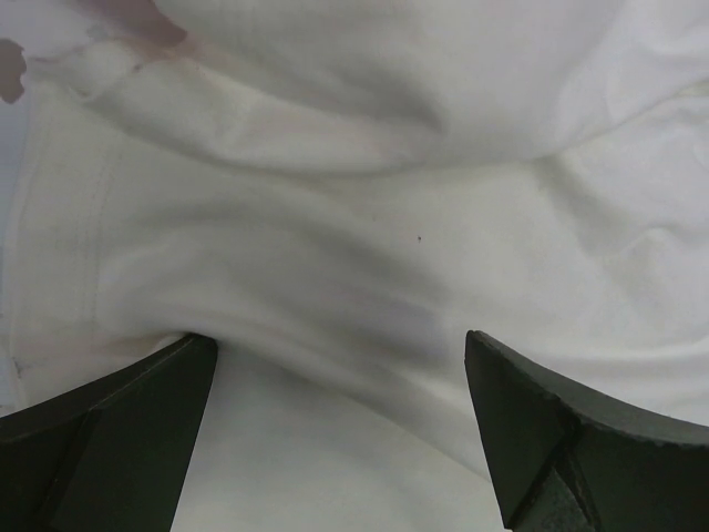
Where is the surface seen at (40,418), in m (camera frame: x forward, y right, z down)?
(0.077, -0.058, 0.027)

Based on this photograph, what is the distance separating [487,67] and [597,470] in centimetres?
8.3

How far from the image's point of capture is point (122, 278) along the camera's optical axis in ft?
0.45

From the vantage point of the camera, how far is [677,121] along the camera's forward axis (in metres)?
0.17

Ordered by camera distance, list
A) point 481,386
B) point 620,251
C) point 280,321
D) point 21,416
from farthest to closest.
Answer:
point 620,251 → point 280,321 → point 481,386 → point 21,416

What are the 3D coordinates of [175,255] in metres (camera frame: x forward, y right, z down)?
(0.141, -0.061, -0.005)

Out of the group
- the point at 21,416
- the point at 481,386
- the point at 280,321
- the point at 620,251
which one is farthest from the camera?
the point at 620,251

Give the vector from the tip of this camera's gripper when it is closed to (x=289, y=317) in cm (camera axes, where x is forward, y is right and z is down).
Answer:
(0.6, -1.8, -0.7)

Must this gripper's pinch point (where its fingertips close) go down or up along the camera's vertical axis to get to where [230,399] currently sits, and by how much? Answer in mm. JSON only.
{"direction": "down", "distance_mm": 22}

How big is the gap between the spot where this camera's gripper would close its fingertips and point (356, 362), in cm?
2.0

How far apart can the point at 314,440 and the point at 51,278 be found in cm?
10.6

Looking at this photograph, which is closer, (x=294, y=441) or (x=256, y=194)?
(x=256, y=194)

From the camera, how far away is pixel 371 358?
16.4 cm

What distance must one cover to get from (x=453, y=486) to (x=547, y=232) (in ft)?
0.37

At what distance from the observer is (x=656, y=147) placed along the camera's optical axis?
6.88 inches

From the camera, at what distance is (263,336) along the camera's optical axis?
0.15 metres

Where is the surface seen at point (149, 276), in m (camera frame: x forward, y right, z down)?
(0.140, -0.069, 0.002)

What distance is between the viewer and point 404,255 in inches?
6.28

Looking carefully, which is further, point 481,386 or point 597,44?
point 597,44

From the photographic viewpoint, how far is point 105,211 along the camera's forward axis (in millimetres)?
133

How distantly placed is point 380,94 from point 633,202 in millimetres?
133

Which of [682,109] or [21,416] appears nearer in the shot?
[21,416]

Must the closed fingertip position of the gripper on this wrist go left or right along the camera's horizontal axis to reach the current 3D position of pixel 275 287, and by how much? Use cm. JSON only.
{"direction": "left", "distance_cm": 2.2}

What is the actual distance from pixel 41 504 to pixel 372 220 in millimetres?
116

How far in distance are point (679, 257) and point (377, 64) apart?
0.17 m

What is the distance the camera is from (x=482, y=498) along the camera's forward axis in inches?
7.44

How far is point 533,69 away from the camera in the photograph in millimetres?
104
